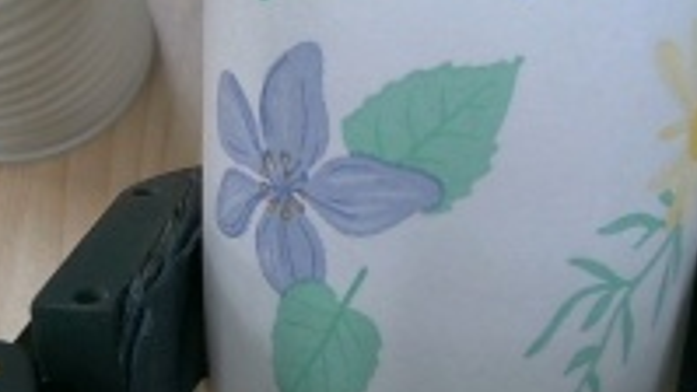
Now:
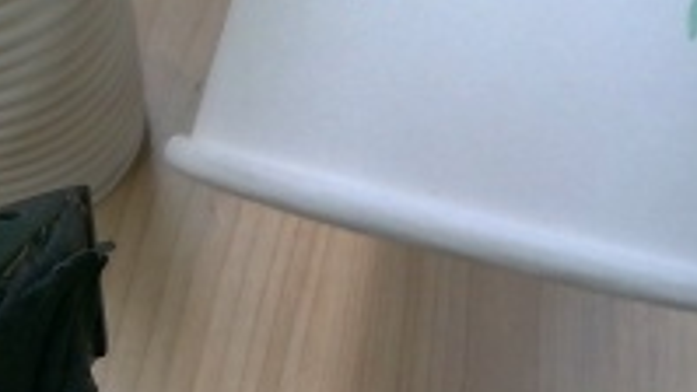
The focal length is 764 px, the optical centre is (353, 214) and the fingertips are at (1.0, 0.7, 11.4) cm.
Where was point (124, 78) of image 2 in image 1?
[119, 5]
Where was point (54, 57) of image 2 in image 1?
out of view
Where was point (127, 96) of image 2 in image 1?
[125, 20]
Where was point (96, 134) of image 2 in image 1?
[101, 59]
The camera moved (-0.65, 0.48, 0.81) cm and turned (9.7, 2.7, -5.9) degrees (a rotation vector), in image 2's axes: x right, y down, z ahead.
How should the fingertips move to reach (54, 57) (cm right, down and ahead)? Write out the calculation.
In image 1: out of view, so can't triangulate
Depth by eye: about 14.6 cm
Right of the camera = (x - centre x) * depth / focal length = (54 - 353) * 14.6 / 764 = -5.7 cm
Down from the camera = (y - centre y) * depth / focal length = (57 - 214) * 14.6 / 764 = -3.0 cm
Offset = (right, down, depth) - fingertips = (-5.7, -3.0, 14.6) - (1.0, 0.7, 11.4) = (-6.7, -3.7, 3.2) cm
Is that point where the fingertips would close? no
